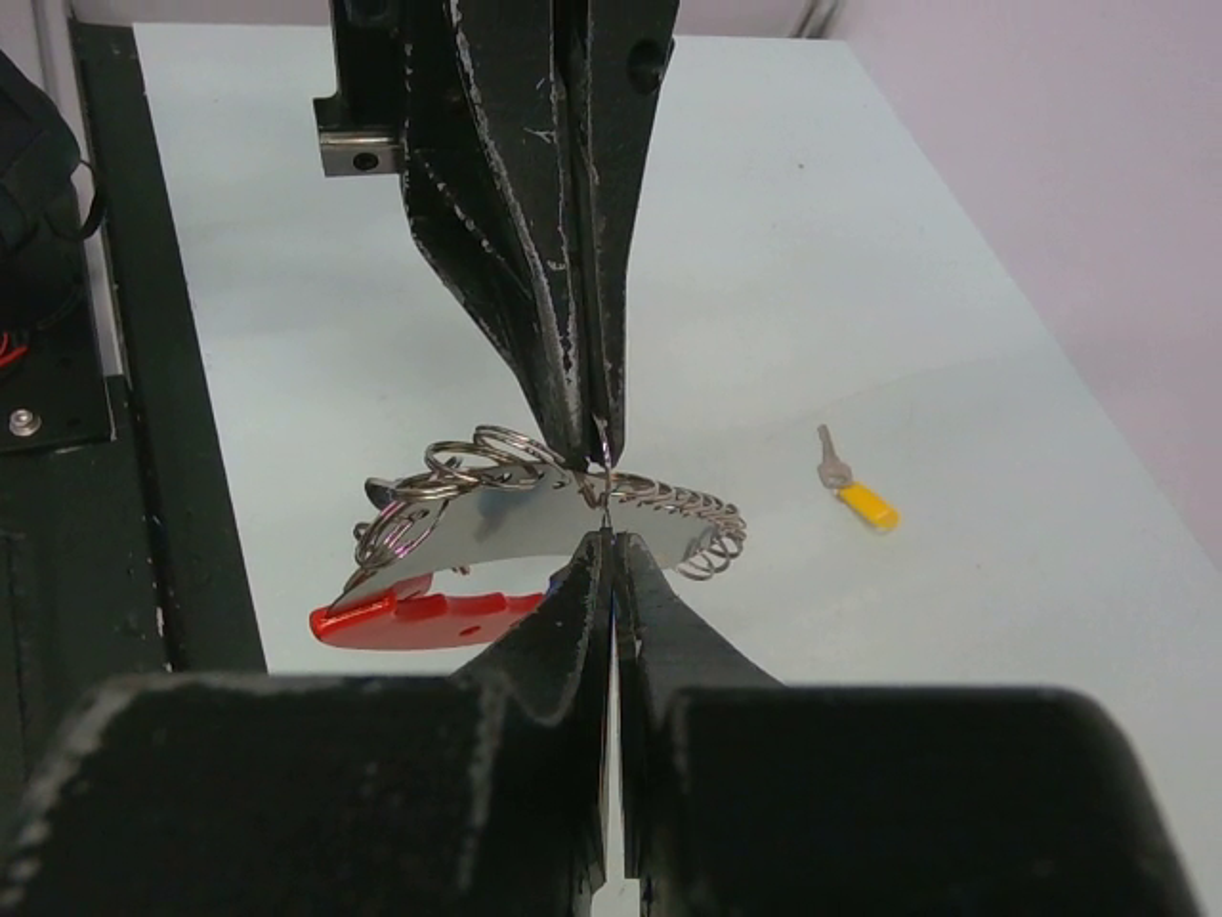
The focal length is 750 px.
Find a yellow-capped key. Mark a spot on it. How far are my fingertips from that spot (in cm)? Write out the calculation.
Where the fingertips would meet: at (613, 547), depth: about 14.9 cm
Yellow-capped key: at (854, 495), depth: about 52.4 cm
Forward = object depth - fingertip depth = 52.4 - 14.9 = 37.5 cm
Right of the fingertips: about 16.6 cm
Down from the fingertips: about 0.6 cm
Distance = sqrt(forward^2 + right^2 + down^2) = sqrt(37.5^2 + 16.6^2 + 0.6^2) = 41.0 cm
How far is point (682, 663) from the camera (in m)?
0.083
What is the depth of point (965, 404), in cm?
61.1
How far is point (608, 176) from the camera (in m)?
0.146
